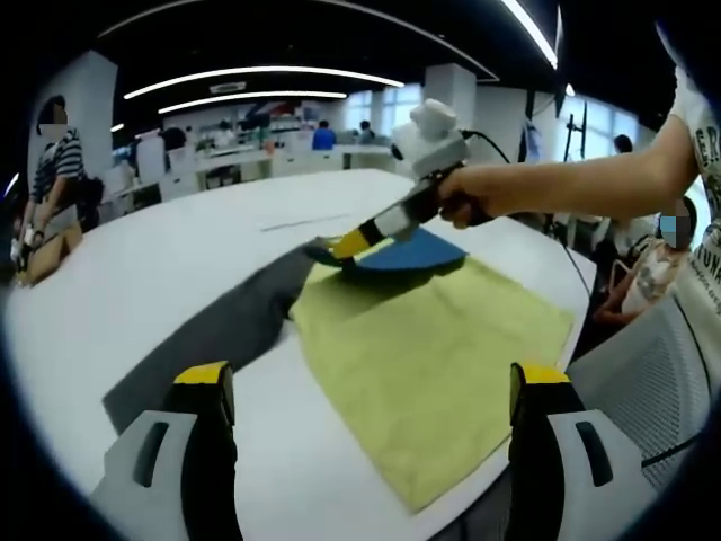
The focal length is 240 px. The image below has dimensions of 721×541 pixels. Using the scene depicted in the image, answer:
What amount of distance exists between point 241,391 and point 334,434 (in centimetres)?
9.7

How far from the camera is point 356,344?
9.79 inches

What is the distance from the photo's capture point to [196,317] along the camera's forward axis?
25.1 centimetres

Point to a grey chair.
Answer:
(659, 372)

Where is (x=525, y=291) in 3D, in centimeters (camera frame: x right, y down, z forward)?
(26.8, 4.5, 35.0)

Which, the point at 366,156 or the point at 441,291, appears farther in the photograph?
the point at 366,156

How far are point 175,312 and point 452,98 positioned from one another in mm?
4729

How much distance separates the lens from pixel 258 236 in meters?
0.467

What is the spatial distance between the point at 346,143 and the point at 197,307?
5.340 m

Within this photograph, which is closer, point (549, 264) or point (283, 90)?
point (549, 264)

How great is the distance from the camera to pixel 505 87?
3.305 meters

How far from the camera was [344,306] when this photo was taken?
0.299 metres

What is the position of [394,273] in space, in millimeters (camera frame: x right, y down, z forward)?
(38, 12, 372)

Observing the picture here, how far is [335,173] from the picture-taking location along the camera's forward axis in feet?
3.602

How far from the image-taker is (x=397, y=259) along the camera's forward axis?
393 mm

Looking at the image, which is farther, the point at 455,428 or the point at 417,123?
the point at 417,123

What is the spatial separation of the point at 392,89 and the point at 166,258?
6242mm

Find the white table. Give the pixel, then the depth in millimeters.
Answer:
(169, 259), 361 millimeters

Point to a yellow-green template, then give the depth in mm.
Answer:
(434, 355), 240 mm

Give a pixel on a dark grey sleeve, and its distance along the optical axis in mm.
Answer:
(214,333), 234 mm

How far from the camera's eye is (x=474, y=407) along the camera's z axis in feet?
0.598
